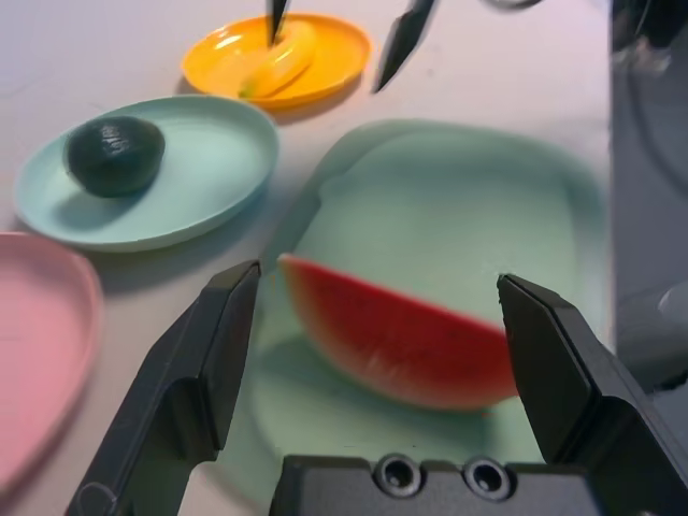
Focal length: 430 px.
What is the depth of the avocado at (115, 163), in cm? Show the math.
Actual span ≈ 5.9 cm
Opposite edges: (115, 116), (115, 197)
Span in pixels = 197 − 116 = 81 px
Distance from the camera = focal length × actual span / span in pixels = 430 × 5.9 / 81 = 31.3 cm
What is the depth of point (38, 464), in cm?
21.7
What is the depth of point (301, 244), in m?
0.298
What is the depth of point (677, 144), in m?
1.525
